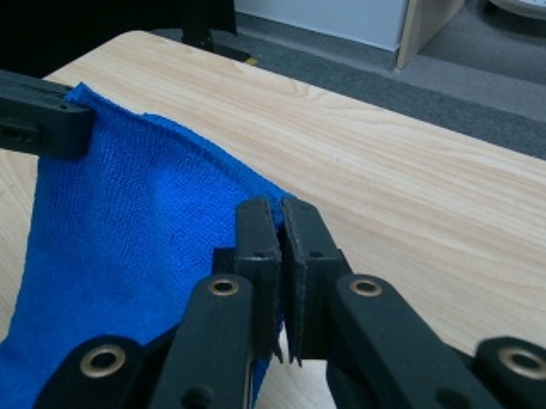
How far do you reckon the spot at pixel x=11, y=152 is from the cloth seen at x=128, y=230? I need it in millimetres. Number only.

277

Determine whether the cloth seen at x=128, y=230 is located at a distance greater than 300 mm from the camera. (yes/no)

no

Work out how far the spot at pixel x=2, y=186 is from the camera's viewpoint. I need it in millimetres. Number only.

313

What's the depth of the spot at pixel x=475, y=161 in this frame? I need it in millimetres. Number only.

300

